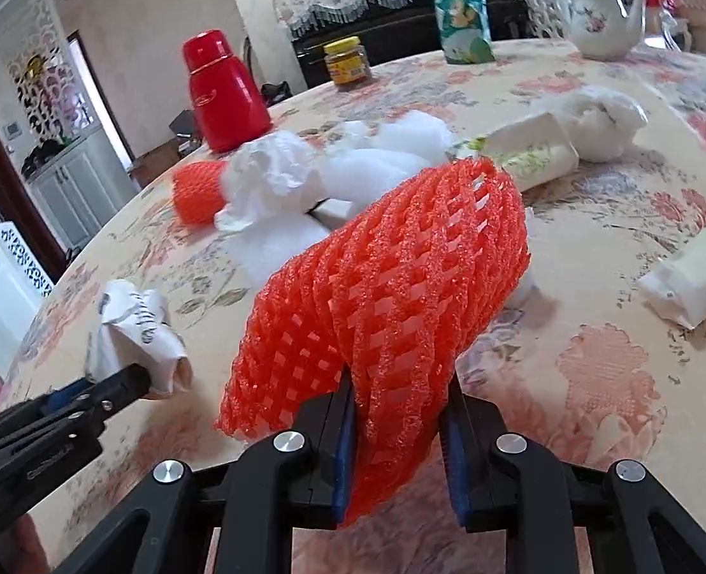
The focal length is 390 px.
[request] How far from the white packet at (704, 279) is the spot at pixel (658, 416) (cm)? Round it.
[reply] Approx. 8 centimetres.
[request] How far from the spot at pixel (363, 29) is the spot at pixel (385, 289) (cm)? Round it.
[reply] Approx. 249 centimetres.
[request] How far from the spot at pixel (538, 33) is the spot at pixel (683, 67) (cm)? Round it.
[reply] Approx. 213 centimetres.
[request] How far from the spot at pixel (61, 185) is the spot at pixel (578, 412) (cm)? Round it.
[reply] Approx. 372 centimetres.
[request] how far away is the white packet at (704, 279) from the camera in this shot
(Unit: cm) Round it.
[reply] Approx. 14 centimetres.
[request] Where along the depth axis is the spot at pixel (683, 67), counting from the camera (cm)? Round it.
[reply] Approx. 42 centimetres.
